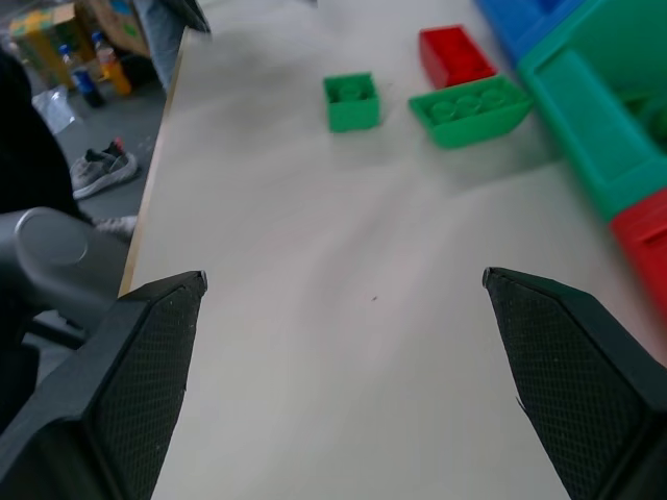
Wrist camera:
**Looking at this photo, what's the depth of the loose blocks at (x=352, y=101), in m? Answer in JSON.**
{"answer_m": 0.247}

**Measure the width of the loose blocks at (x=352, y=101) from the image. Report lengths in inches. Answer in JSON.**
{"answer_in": 1.2}

